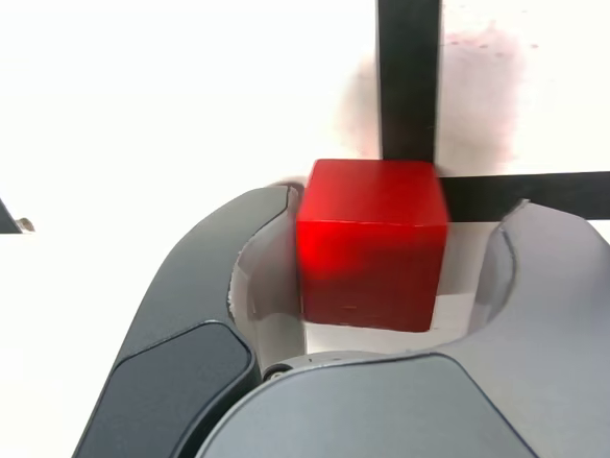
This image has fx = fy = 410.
Input: Judging by depth only, is point 42,328 nearer to the viewer than point 351,79? (yes/no)
Output: no
Input: How far does the camera sit from point 493,10 (millimeters)? A rough figure will do. Leave out the unit.
Output: 111
Input: What's the distance to point 443,34 from the camera position (millimeters)? A rough figure will do. Leave out the unit.
Output: 116
Input: Give the depth of point 568,31 relative to the camera. (in millimeters) A rough figure will do. Leave out the unit.
Output: 111
Input: please estimate depth for point 284,82
(in millimeters) A rough figure will do. Leave out the unit.
Output: 131
Input: Tell me how far into the scene point 95,98 sits, measured from the camera. (in millimeters) A rough figure will do. Leave out the unit.
Output: 145
